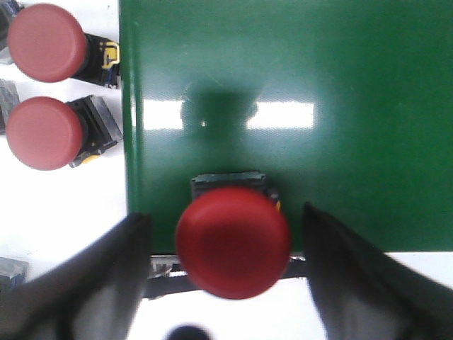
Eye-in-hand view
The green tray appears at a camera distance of 181 millimeters.
